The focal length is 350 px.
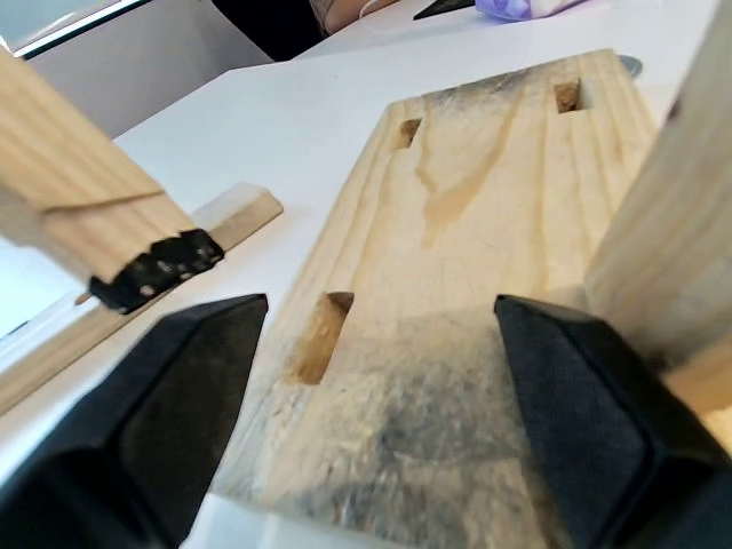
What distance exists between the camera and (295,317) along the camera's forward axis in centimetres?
12.4

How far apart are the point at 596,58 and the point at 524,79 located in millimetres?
37

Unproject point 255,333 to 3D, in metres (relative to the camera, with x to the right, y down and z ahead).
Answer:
(-0.030, 0.011, 0.089)

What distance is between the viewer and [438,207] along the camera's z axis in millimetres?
138

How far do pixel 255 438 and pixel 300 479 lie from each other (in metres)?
0.019

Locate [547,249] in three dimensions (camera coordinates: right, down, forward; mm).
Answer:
(55, -13, 109)

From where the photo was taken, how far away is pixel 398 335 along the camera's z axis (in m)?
0.105

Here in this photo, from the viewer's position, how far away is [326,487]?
0.271 ft

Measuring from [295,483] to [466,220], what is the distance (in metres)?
0.101

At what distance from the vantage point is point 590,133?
0.458ft

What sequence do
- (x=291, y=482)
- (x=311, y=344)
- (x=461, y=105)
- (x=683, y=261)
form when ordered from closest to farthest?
(x=683, y=261) < (x=291, y=482) < (x=311, y=344) < (x=461, y=105)

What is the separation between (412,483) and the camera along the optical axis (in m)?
0.079

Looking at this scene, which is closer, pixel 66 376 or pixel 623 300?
pixel 623 300

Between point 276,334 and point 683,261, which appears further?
point 276,334

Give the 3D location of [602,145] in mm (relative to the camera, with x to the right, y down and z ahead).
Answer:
(88, -56, 133)

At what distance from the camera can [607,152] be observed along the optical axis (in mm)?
129

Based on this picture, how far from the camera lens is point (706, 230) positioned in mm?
54

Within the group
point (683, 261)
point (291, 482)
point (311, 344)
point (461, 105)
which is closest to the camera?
point (683, 261)

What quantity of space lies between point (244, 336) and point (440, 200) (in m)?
0.095

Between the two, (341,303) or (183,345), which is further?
(341,303)

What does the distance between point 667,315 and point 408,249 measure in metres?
0.077

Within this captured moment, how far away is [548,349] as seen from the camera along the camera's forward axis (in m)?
0.070
